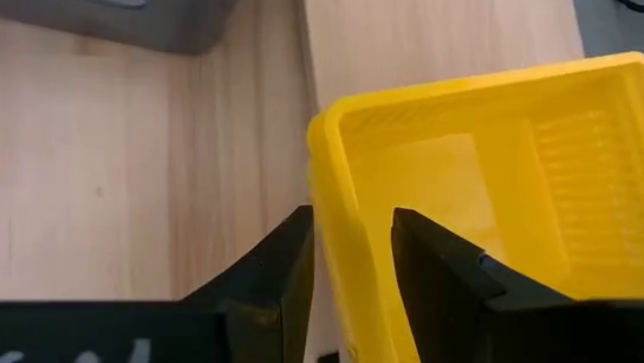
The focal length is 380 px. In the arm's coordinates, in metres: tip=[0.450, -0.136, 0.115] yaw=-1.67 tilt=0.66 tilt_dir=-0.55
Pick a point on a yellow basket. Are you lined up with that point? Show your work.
Yellow basket: at (513, 175)
Going straight down, the gripper lands at: (355, 218)
Offset right in the image ≈ 0.109 m
Offset up in the image ≈ 0.027 m
Image right, in the arm's axes = (cos(yaw), sin(yaw)) = (cos(-1.67), sin(-1.67)) = (-0.099, -0.995)
Image up, in the arm's axes = (-sin(yaw), cos(yaw)) = (0.995, -0.099)
Move = offset right × image right + offset up × image up = 0.109 × (-0.099, -0.995) + 0.027 × (0.995, -0.099) = (0.016, -0.111) m
New position = tip + move = (0.450, -0.136) + (0.016, -0.111) = (0.466, -0.247) m
Distance to move = √(0.016² + (-0.111)²) = 0.112 m
Lined up (within 0.02 m)? 0.112 ≥ 0.02, so no
